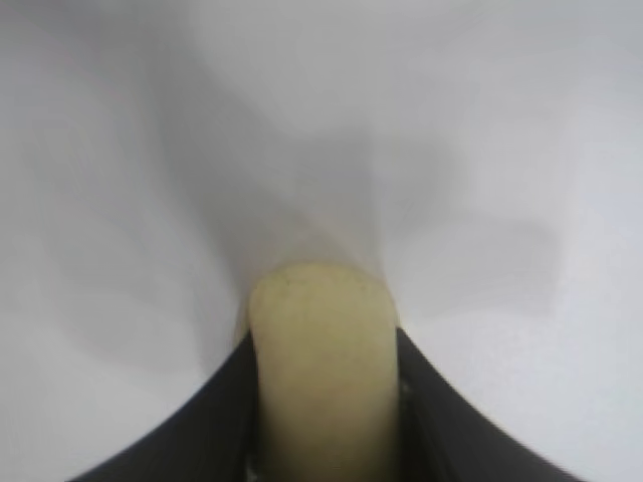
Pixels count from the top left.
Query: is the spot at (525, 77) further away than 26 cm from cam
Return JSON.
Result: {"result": false}
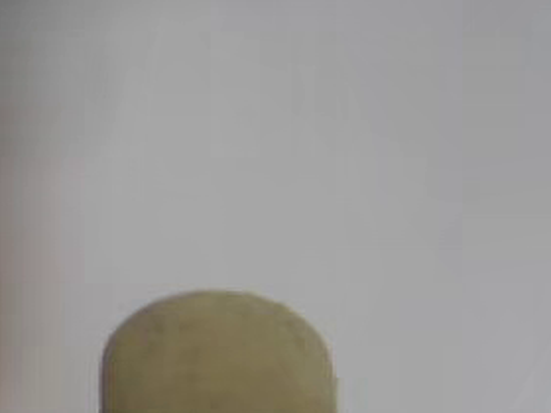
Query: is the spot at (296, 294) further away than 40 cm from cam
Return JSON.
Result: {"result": false}
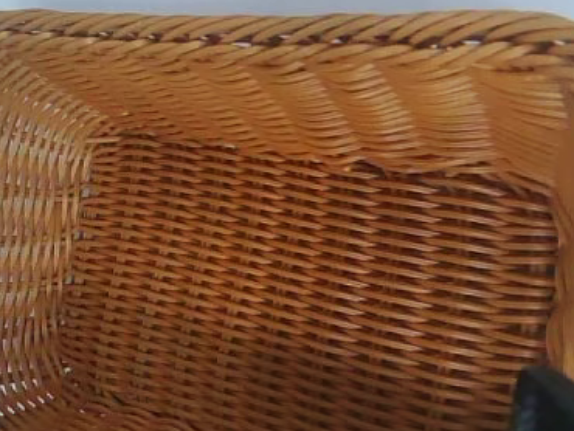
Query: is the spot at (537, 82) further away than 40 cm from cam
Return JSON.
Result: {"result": false}
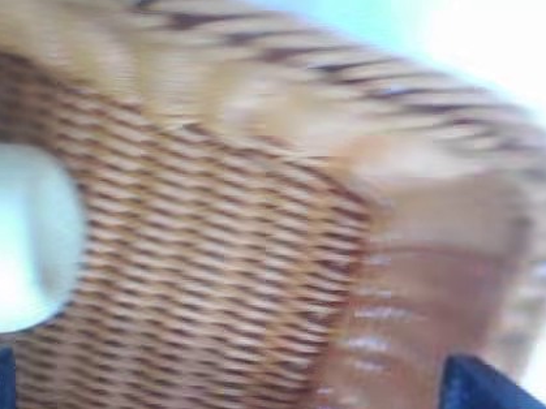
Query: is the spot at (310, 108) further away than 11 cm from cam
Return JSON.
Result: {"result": true}
